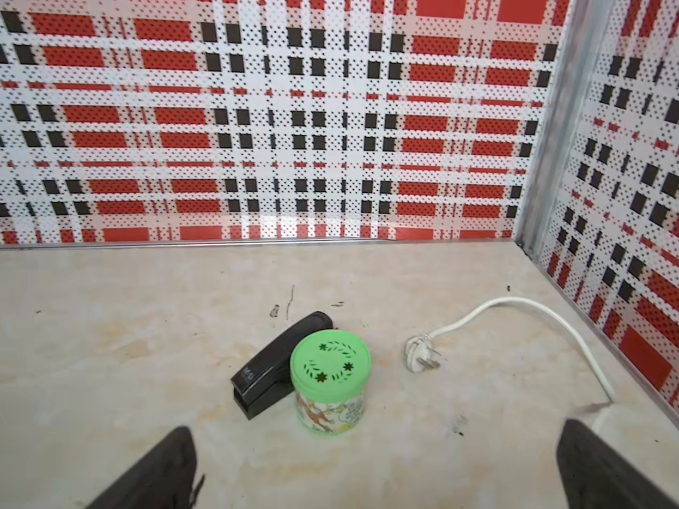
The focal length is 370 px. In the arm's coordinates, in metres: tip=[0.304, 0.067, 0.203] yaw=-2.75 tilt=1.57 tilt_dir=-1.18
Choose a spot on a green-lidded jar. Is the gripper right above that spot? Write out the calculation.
Green-lidded jar: at (331, 373)
Where the gripper would land: below the image
Gap right in the image ≈ -0.025 m
Gap up in the image ≈ 0.161 m
Image right, in the arm's axes = (cos(yaw), sin(yaw)) = (cos(-2.75), sin(-2.75)) = (-0.924, -0.382)
Image up, in the arm's axes = (-sin(yaw), cos(yaw)) = (0.382, -0.924)
Move = gap right × image right + gap up × image up = -0.025 × (-0.924, -0.382) + 0.161 × (0.382, -0.924) = (0.085, -0.139) m
Goal = tip + move = (0.304, 0.067) + (0.085, -0.139) = (0.389, -0.072) m
Length of the move = √(0.085² + (-0.139)²) = 0.163 m
Lined up (within 0.02 m)? 0.163 ≥ 0.02, so no
